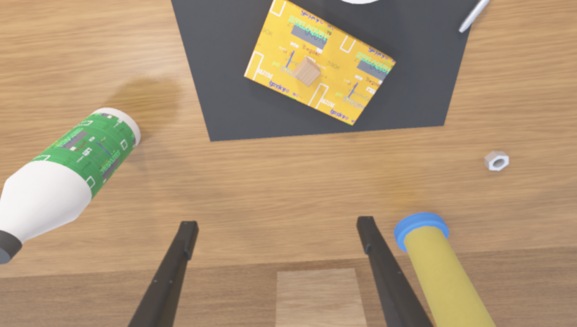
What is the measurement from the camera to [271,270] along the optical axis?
2.075 metres

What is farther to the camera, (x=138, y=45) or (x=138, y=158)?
(x=138, y=158)

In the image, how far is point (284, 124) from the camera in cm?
39.0

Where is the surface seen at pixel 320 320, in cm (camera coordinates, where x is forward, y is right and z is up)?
(177.4, 20.3, -99.1)

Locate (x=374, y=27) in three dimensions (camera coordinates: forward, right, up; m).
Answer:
(0.318, 0.098, 0.154)

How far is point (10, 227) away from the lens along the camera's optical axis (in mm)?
238

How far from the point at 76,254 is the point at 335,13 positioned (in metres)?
0.640

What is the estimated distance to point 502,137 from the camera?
0.405m

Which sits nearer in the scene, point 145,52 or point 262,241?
point 145,52

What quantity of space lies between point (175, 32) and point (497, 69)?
39.1cm

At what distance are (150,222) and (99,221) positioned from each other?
90 mm

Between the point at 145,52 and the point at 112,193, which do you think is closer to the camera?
the point at 145,52

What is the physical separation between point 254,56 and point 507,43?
297 millimetres

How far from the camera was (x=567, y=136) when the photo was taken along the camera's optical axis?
1.326 feet

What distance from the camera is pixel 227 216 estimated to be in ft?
1.638

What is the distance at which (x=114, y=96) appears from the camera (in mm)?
368

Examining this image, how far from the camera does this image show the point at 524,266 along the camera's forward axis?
2.053 meters

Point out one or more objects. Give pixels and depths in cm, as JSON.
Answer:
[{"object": "box", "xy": [327, 50], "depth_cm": 31.3}, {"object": "bottle", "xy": [61, 181], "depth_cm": 27.0}, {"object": "block", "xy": [307, 71], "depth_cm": 30.6}, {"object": "plug", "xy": [474, 13], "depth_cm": 30.3}, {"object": "nut", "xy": [497, 163], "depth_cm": 42.4}]
